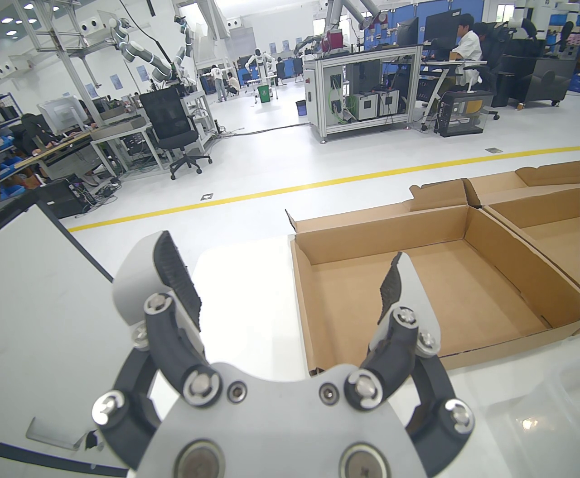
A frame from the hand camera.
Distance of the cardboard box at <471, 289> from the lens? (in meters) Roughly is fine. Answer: Roughly 0.31 m.
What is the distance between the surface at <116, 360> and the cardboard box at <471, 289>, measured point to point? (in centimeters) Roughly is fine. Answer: roughly 73 cm
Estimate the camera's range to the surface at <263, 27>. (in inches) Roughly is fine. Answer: Roughly 183 in from the viewpoint.
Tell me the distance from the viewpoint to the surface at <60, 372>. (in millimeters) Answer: 372 mm.
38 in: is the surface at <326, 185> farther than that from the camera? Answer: Yes.
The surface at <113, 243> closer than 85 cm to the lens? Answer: No.
